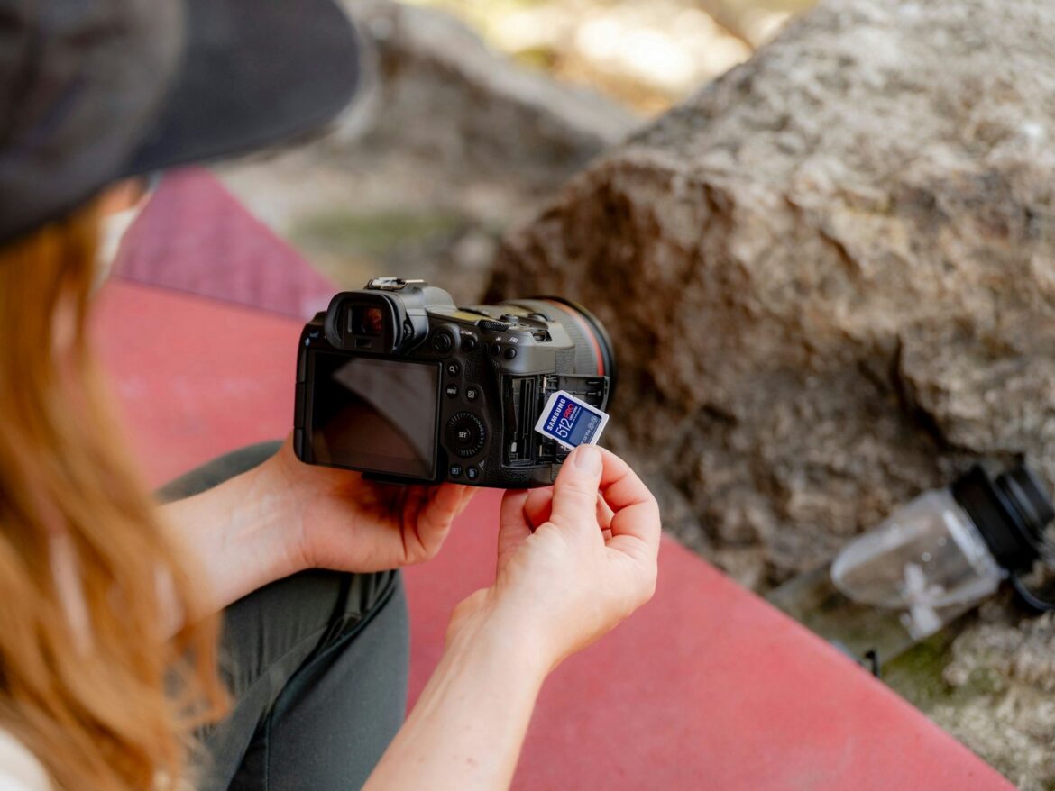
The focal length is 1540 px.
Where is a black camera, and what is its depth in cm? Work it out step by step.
Pixel: (442, 385)
Opposite edges: (297, 391), (613, 376)
Apparent size = √((613 - 297)² + (391 - 376)²) = 316 px
Actual size ≈ 14.1 cm
Distance = focal length · actual size / apparent size = 1540 · 14.1 / 316 = 68.7 cm
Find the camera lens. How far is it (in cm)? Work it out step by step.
Pixel: (579, 334)
Opposite edges: (542, 296), (616, 377)
Apparent size = √((616 - 542)² + (377 - 296)²) = 110 px
Actual size ≈ 5.2 cm
Distance = focal length · actual size / apparent size = 1540 · 5.2 / 110 = 72.8 cm
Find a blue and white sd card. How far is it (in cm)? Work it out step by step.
Pixel: (571, 421)
Opposite edges: (542, 413), (603, 428)
Apparent size = √((603 - 542)² + (428 - 413)²) = 63 px
Actual size ≈ 2.8 cm
Distance = focal length · actual size / apparent size = 1540 · 2.8 / 63 = 68.4 cm
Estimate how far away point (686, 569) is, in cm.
88.8
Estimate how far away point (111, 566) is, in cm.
52.6
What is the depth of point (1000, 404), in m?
0.90
